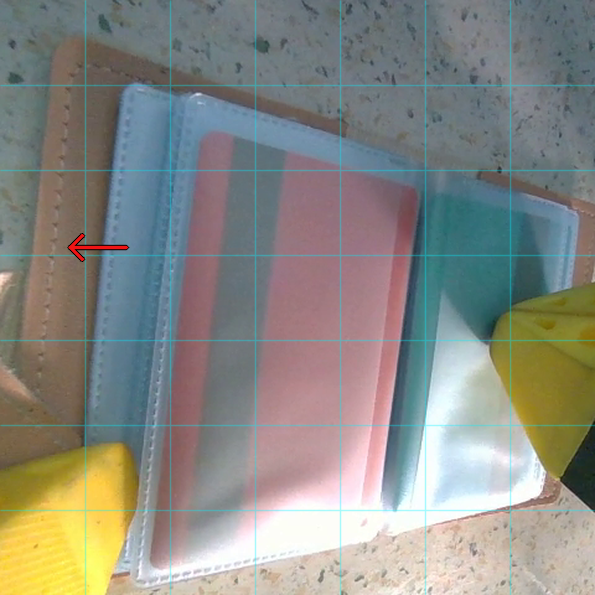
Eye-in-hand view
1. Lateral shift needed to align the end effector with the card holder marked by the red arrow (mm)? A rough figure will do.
left: 58 millimeters
